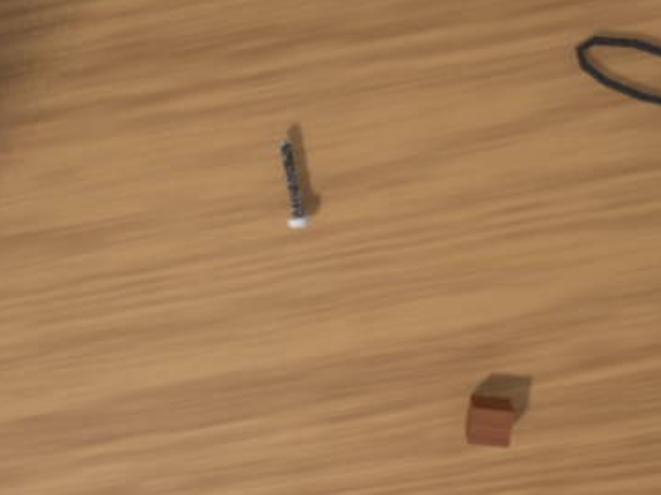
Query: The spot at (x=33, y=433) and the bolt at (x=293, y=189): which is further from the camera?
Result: spot at (x=33, y=433)
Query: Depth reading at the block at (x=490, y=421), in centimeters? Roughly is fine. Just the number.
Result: 29
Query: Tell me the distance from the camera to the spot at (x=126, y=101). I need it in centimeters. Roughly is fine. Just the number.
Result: 28
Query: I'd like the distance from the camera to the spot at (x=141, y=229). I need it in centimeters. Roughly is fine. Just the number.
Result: 30
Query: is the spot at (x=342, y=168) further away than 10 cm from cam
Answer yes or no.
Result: Yes
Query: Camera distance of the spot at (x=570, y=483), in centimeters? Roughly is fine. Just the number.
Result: 31
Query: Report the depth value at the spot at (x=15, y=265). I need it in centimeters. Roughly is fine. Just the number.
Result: 31
